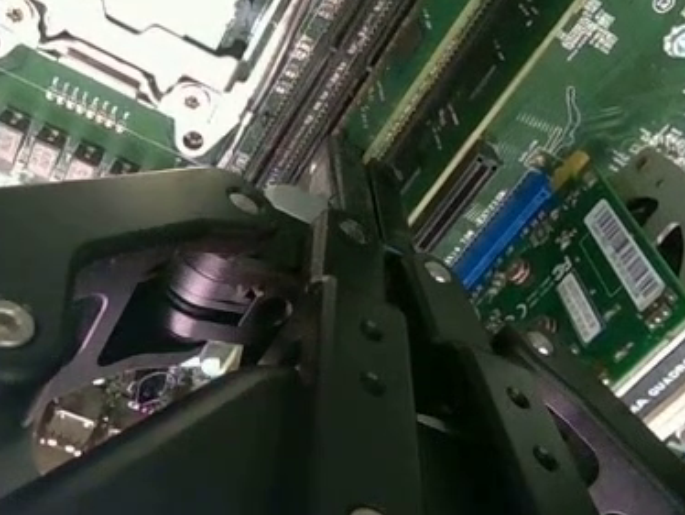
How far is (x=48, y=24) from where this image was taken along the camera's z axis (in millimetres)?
165

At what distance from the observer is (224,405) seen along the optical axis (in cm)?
8.2

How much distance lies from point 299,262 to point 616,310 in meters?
0.070

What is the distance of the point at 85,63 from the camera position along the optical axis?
172 mm

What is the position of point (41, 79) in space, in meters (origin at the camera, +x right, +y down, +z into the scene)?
(-0.076, -0.045, 0.177)

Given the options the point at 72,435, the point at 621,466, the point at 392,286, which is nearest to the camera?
the point at 621,466

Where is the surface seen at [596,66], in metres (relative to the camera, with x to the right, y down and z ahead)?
(0.063, -0.047, 0.181)

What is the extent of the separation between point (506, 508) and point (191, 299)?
2.26 inches

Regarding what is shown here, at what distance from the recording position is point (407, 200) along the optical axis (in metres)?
0.177

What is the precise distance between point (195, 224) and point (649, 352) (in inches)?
3.53

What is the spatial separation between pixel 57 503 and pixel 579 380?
8.7 centimetres

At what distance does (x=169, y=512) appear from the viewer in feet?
0.217

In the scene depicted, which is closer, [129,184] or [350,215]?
[129,184]

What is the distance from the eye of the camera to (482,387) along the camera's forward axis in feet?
0.326

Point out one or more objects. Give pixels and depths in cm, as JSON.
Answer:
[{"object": "ram", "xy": [405, 90], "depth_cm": 16.0}]

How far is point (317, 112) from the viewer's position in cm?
18.4

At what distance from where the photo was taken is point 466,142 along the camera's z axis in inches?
6.33

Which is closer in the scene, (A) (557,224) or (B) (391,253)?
(B) (391,253)
